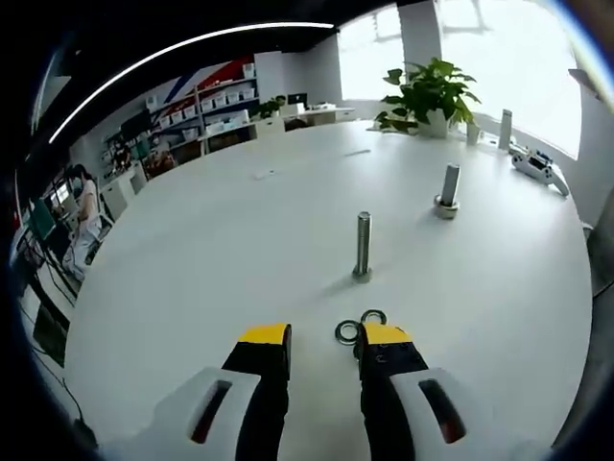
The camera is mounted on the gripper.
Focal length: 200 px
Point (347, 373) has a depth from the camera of 10.2 centimetres.
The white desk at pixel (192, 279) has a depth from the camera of 17.5 centimetres.
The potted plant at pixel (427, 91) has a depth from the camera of 52.4 centimetres.
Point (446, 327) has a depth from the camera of 11.5 centimetres.
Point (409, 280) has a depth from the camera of 15.5 centimetres.
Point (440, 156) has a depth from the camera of 44.0 centimetres.
